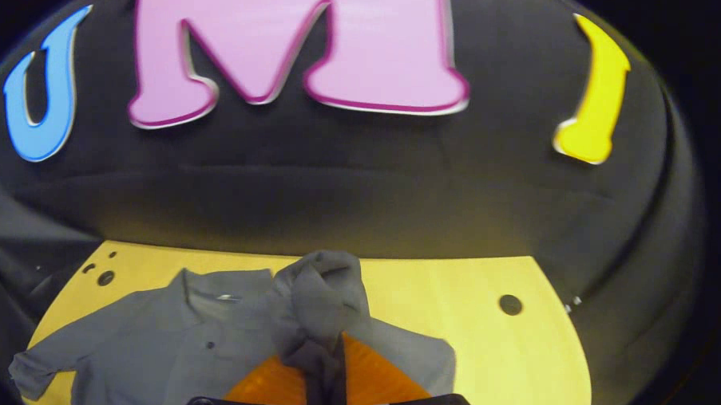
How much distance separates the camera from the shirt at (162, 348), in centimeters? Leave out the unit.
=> 23.4
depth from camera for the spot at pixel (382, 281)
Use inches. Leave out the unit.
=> 17.2
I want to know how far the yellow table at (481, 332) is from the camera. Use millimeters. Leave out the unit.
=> 335
